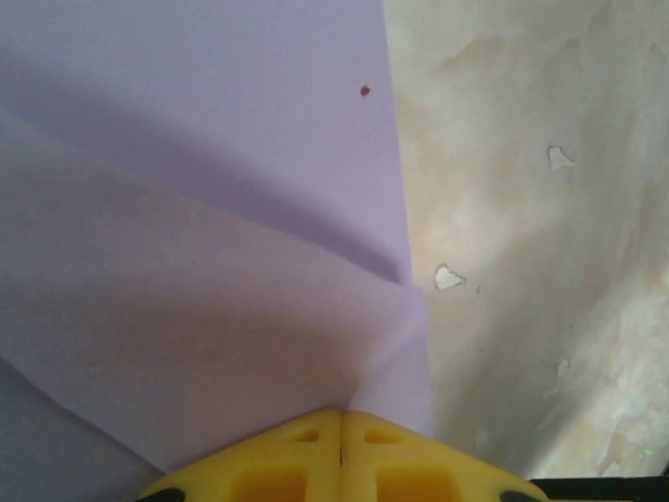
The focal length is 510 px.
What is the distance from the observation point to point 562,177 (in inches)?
5.48

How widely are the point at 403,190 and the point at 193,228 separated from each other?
0.043 m

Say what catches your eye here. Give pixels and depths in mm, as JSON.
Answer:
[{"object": "layered folds", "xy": [190, 196], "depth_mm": 68}]

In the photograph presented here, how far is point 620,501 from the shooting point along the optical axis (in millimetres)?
113

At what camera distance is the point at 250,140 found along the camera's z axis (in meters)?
0.072

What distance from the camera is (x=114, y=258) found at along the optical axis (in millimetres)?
62

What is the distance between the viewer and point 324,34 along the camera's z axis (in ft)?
0.251

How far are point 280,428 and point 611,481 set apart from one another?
0.283 feet

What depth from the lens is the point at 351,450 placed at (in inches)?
2.93

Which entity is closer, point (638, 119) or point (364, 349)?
point (364, 349)

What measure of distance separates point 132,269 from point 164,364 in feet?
0.048

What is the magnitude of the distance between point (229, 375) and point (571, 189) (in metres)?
0.113

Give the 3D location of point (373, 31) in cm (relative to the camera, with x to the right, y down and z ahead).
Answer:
(0.6, -3.6, 8.3)

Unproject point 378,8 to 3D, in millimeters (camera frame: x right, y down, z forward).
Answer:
(7, -40, 83)

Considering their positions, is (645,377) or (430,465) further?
(645,377)

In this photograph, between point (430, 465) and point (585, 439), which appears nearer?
point (430, 465)

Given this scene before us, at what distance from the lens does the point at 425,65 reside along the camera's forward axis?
93 millimetres

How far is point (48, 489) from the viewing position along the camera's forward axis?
6.3 centimetres
